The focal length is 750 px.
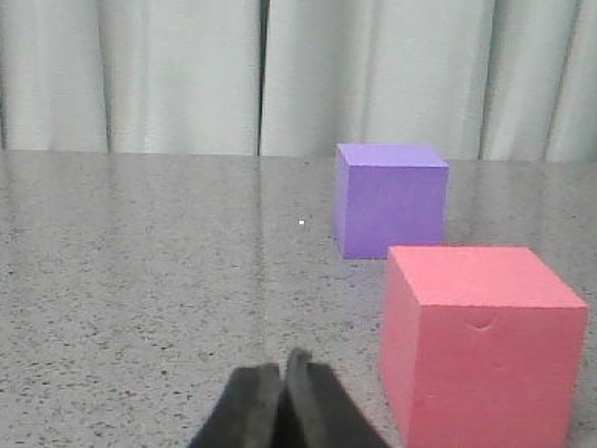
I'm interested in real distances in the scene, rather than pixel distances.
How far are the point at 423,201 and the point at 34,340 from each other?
0.775 ft

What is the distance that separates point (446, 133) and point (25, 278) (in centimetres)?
43.7

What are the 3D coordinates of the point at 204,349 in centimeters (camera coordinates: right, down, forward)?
(-4.4, 5.9, 35.0)

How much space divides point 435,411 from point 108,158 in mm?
500

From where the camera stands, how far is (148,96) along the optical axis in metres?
0.709

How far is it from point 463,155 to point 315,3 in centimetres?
19.9

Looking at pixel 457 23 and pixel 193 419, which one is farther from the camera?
pixel 457 23

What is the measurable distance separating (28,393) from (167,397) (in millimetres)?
58

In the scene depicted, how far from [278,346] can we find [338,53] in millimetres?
421

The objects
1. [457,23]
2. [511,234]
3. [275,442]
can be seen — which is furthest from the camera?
[457,23]

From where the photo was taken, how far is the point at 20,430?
0.938 feet

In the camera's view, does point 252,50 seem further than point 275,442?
Yes

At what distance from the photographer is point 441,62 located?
0.704 meters

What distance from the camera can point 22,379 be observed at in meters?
0.321

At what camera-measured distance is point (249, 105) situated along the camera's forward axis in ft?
2.334

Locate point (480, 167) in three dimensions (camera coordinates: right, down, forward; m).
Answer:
(0.168, -0.052, 0.704)

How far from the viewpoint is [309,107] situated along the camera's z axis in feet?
2.361

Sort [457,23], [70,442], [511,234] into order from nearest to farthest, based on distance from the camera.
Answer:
[70,442], [511,234], [457,23]

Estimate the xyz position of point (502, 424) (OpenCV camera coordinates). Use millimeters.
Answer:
(74, 73, 277)

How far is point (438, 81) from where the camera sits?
71.0cm

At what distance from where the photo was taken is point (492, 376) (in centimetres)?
27.1

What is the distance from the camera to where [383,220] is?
462mm

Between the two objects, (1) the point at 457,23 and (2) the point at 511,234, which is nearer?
(2) the point at 511,234
